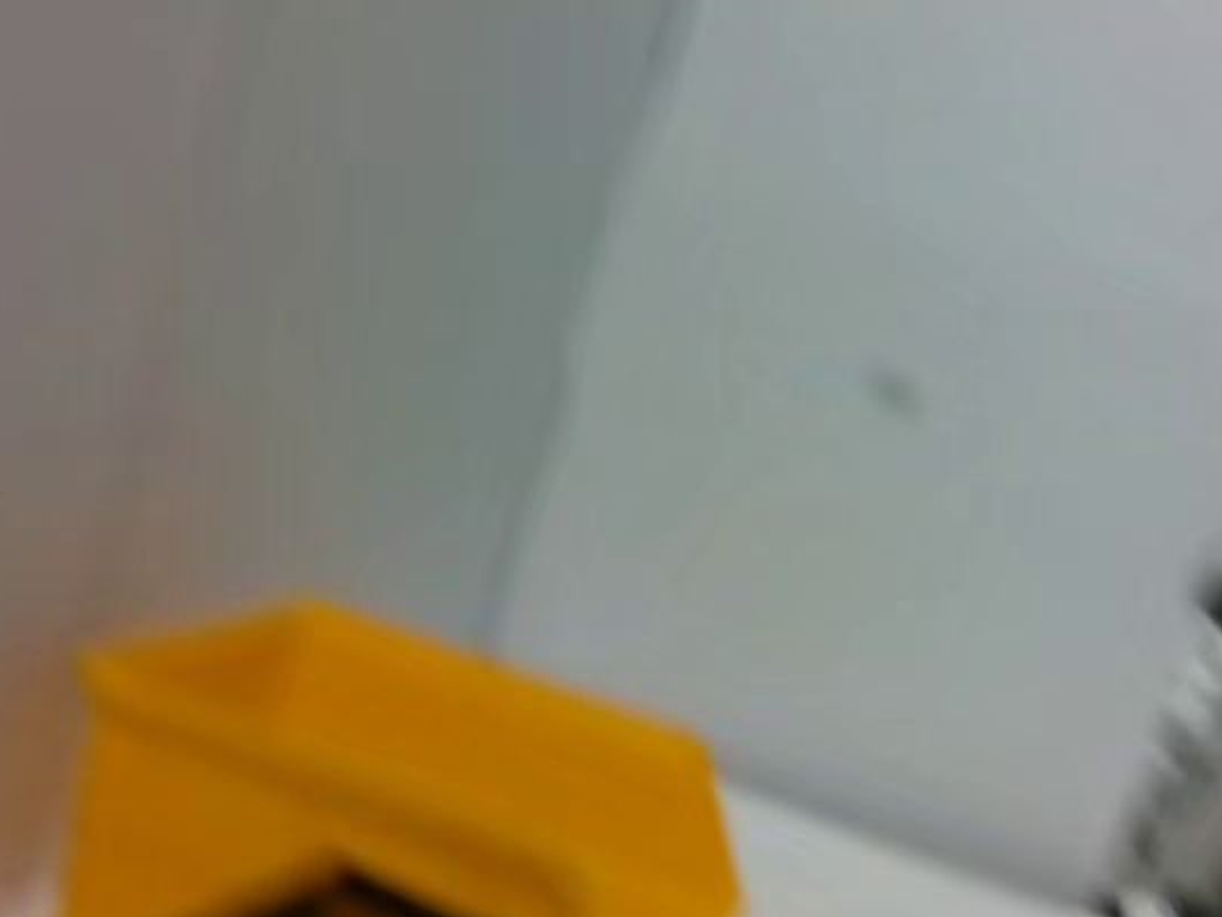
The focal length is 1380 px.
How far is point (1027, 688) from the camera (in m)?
0.811
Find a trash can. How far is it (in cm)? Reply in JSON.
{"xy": [403, 786], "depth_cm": 41.5}
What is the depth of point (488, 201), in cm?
70.8
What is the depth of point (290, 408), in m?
0.597
